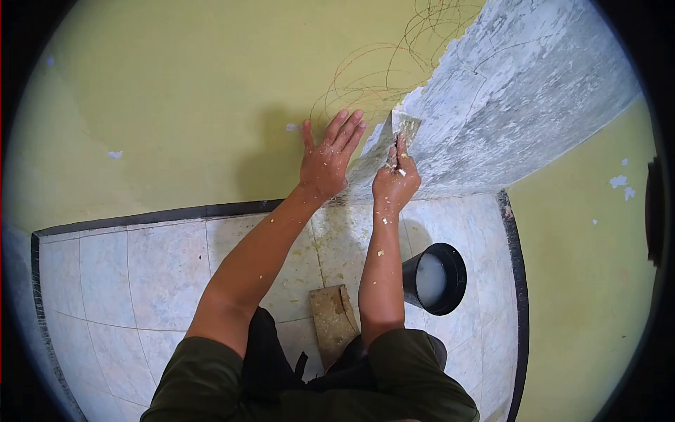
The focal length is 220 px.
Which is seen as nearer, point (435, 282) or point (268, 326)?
point (268, 326)

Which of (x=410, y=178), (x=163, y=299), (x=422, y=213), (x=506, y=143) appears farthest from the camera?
(x=422, y=213)

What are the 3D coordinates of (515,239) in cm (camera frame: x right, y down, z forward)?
(115.7, 17.5, 99.9)

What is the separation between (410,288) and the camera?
60.9cm

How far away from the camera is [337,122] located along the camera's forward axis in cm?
34.3

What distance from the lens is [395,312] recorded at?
13.96 inches

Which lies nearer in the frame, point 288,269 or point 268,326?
point 268,326

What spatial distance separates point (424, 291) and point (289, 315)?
0.479 metres

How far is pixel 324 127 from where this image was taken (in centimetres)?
37.2

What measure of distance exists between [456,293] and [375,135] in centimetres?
59.6

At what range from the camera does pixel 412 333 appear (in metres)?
0.322

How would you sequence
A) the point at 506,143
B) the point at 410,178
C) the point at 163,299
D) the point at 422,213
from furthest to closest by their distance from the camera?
1. the point at 422,213
2. the point at 163,299
3. the point at 506,143
4. the point at 410,178

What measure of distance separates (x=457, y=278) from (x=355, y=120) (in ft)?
2.120

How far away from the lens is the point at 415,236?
0.881 m

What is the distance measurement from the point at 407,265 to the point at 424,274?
0.115 meters

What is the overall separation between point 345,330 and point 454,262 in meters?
0.457

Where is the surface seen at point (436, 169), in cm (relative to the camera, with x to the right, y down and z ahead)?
(34.2, -13.9, 64.4)

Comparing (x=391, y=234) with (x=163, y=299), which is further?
(x=163, y=299)

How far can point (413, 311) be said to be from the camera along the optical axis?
30.83 inches

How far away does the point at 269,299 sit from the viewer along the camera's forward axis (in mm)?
674

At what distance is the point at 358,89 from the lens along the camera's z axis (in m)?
0.290

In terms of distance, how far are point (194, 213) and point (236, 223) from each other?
17.4 centimetres

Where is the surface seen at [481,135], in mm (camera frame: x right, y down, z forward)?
(400, -205, 453)
